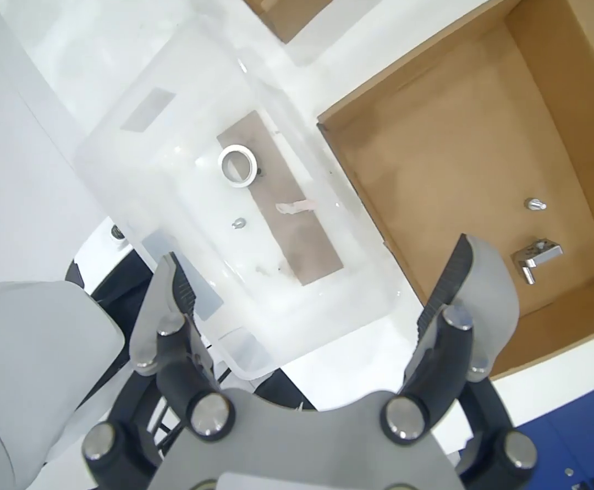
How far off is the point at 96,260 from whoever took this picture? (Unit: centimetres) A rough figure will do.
93 cm
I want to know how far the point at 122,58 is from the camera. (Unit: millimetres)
305 mm
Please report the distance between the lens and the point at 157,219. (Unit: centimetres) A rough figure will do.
30 cm
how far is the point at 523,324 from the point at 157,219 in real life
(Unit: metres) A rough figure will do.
0.44 m
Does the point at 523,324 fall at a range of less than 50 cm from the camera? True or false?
True
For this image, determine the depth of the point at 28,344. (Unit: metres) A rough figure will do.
0.29 m
